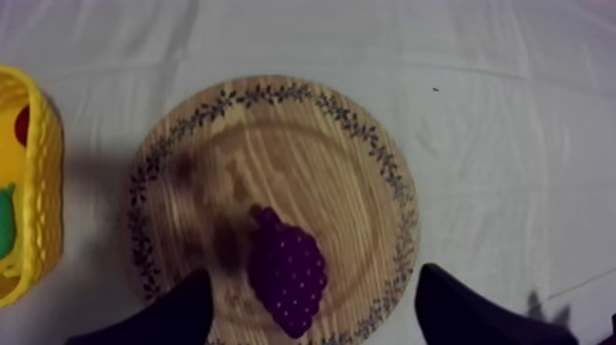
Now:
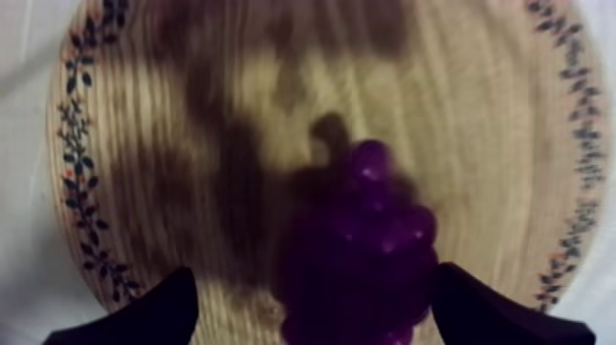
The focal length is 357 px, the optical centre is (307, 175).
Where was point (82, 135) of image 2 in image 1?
[143, 226]
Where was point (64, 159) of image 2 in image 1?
[132, 239]
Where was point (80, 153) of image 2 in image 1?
[142, 235]
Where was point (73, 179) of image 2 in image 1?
[138, 249]
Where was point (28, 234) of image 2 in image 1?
[103, 290]
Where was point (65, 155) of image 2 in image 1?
[133, 237]
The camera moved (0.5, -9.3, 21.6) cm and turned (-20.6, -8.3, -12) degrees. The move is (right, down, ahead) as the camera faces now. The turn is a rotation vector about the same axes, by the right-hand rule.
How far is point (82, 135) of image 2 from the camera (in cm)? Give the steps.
Match in image 1: (143, 226)
Lens distortion: too large to triangulate
Depth by eye: about 18.0 cm
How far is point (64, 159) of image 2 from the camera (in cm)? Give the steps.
Match in image 1: (132, 239)
Lens distortion: too large to triangulate
Depth by eye: about 18.1 cm
